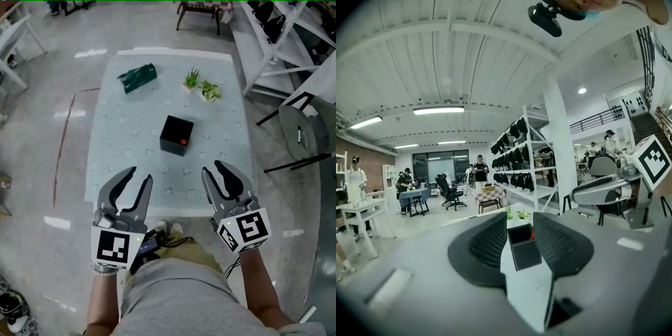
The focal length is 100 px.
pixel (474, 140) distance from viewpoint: 16 ft
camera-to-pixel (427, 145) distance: 14 ft
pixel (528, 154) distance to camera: 4 ft
